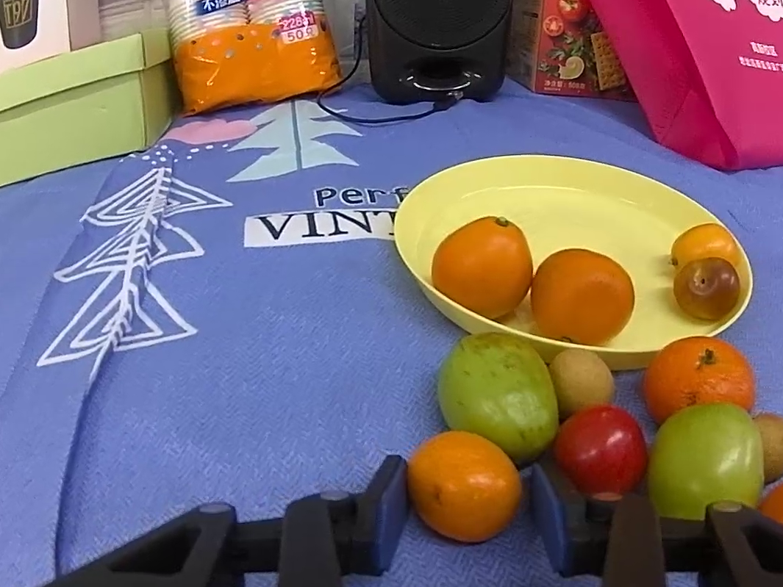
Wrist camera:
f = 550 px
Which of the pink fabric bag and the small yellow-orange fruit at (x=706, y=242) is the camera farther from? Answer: the pink fabric bag
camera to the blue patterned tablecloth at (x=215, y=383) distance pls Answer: 191 mm
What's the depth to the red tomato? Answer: 157 mm
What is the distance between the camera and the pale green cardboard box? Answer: 298 mm
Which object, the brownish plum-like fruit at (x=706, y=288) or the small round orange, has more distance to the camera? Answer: the brownish plum-like fruit
